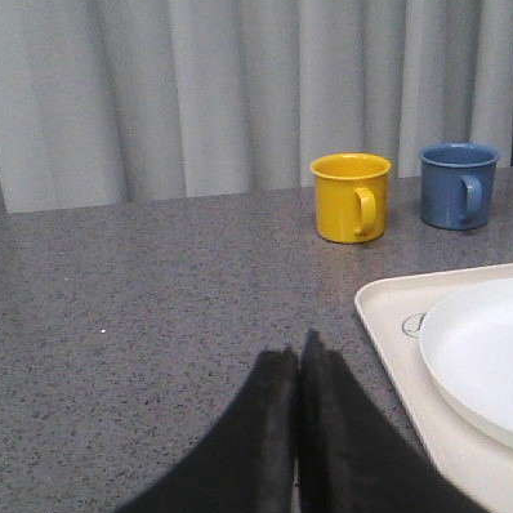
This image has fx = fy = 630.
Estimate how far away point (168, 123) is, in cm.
71.2
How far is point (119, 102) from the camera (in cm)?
69.6
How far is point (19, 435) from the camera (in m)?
0.37
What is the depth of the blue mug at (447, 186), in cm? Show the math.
Real size: about 6.5 cm
Edge pixels: (422, 186), (491, 186)
Size in the image = 491 - 422 = 69 px
Depth = focal length * real size / size in the image = 630 * 6.5 / 69 = 59.3 cm
